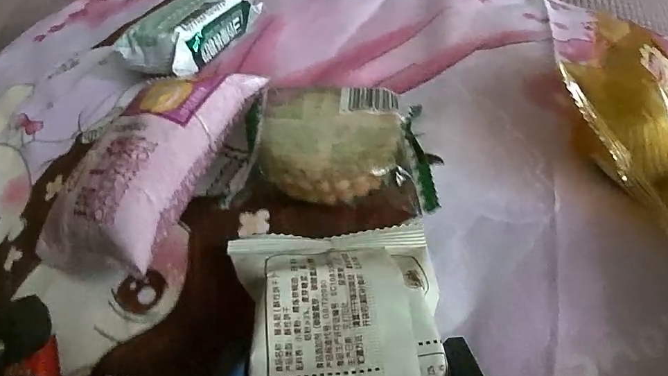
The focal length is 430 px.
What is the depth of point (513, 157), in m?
0.160
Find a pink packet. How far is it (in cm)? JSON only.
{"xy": [129, 189], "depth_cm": 12.6}
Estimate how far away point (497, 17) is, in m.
0.228
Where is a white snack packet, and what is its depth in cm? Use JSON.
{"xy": [348, 365], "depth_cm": 10.0}
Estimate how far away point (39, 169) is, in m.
0.175
